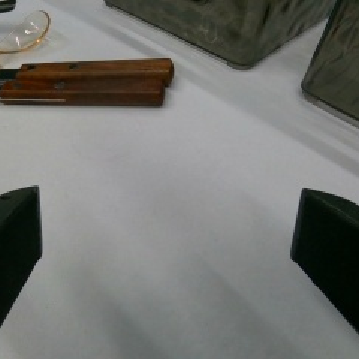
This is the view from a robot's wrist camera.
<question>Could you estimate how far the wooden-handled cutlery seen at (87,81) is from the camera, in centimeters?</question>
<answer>18.8 centimeters.</answer>
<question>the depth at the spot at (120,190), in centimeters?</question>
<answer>Roughly 15.2 centimeters.</answer>
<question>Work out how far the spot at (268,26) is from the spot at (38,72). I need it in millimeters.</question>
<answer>It's about 141 millimeters.</answer>
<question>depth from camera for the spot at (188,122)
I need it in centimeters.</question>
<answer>Looks like 18.2 centimeters.</answer>
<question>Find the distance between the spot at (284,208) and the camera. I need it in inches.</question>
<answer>The depth is 5.9 inches.</answer>
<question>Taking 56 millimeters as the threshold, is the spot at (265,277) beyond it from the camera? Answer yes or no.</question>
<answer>yes</answer>
